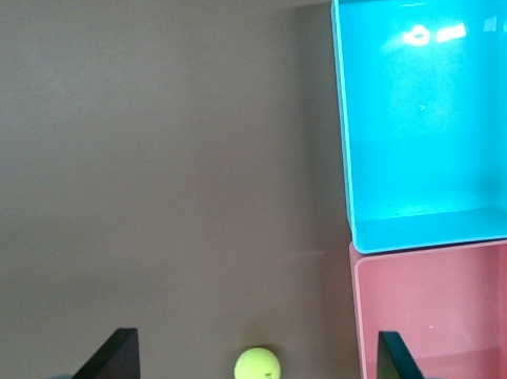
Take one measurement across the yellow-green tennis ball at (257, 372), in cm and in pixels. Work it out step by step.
True size ≈ 6.5 cm
Opposite edges: (235, 372), (280, 372)
Apparent size = 280 - 235 = 45 px
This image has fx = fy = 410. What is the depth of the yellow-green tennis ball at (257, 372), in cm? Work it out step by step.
Distance from the camera = focal length * true size / apparent size = 410 * 6.5 / 45 = 59.2 cm
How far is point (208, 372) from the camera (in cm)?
62.4
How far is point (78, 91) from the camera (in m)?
0.54
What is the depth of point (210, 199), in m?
0.57
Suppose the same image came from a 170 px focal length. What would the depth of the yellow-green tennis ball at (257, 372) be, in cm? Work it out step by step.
Distance from the camera = focal length * true size / apparent size = 170 * 6.5 / 45 = 24.6 cm
